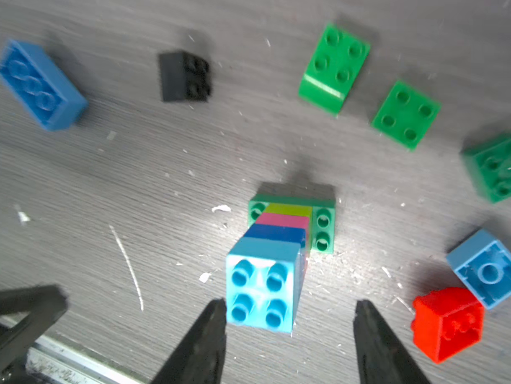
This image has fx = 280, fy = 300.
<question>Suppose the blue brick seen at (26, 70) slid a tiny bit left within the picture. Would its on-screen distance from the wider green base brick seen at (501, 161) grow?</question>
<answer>yes</answer>
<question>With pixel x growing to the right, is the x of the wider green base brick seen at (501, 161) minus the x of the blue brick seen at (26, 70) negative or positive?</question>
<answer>positive</answer>
